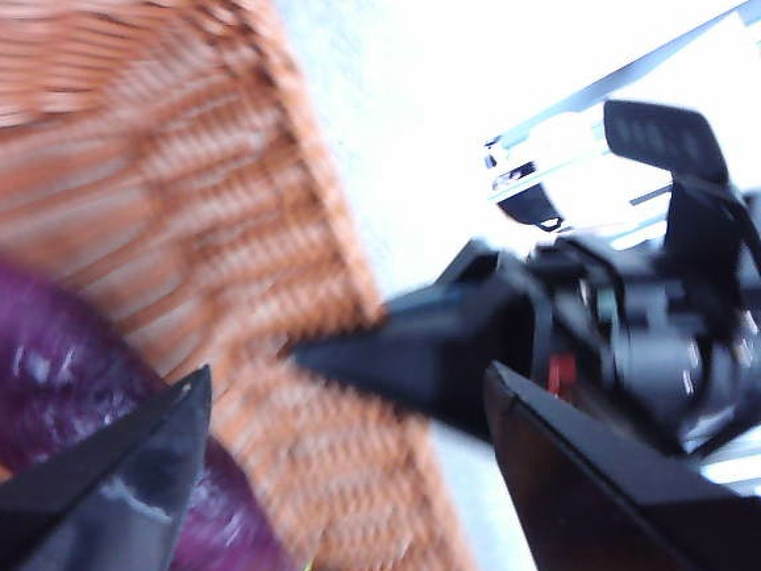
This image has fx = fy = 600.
1. State whether the basket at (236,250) appears left or right of the gripper.
left
2. How far ahead of your fingertips is the basket, counting only the way the gripper faces in cm? Leave out the unit.
12.5
